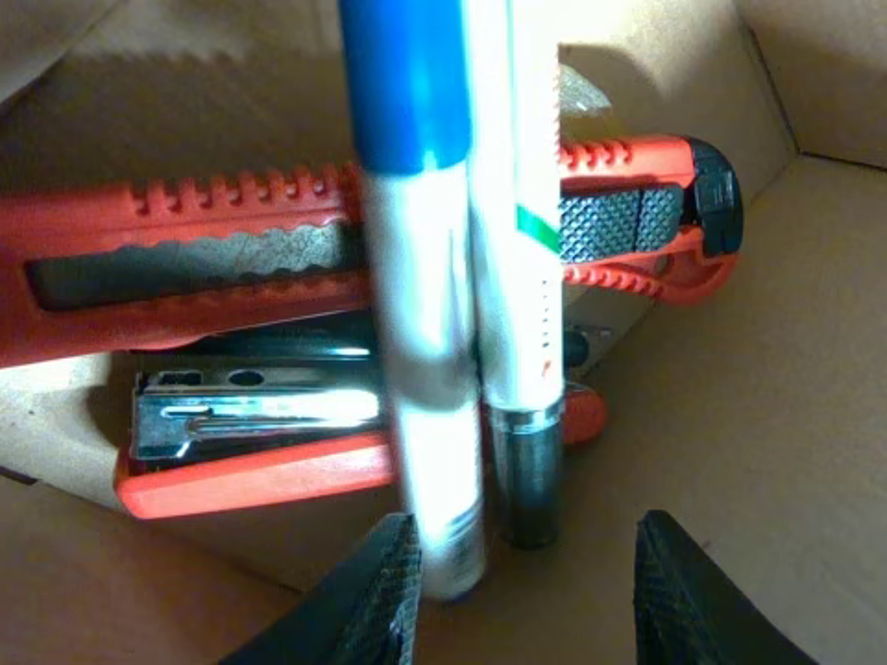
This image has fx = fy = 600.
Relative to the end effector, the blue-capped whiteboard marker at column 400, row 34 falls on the left.
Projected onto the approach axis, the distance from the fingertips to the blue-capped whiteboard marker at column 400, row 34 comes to 0.011 m.
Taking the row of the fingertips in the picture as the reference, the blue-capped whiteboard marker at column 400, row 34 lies above it.
